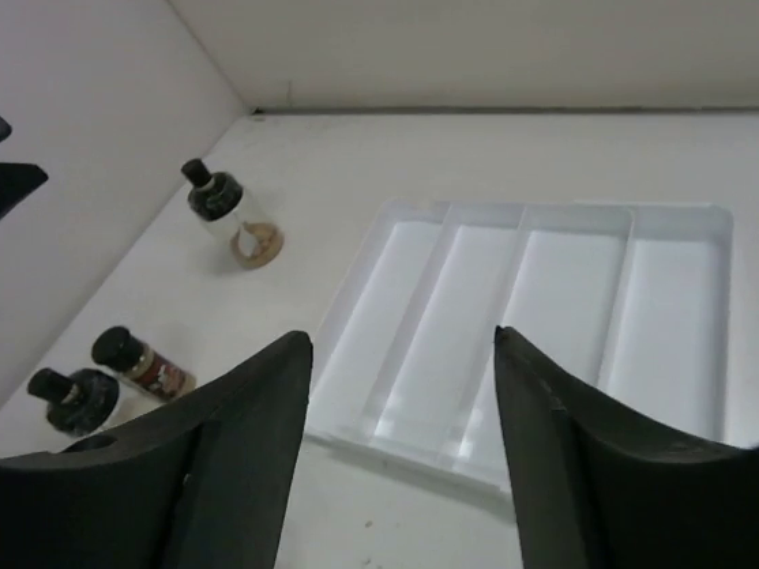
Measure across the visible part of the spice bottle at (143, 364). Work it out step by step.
True span ≈ 3.5 cm
Edges: (133, 383), (152, 350)
Apparent span = √((152 - 133)² + (383 - 350)²) = 38 px
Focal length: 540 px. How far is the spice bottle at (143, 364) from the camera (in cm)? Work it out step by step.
Depth = focal length × true span / apparent span = 540 × 3.5 / 38 = 49.7 cm
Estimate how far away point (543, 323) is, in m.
0.47
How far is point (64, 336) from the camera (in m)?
0.70
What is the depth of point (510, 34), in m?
0.61
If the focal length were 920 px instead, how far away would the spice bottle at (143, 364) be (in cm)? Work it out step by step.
Depth = focal length × true span / apparent span = 920 × 3.5 / 38 = 84.7 cm
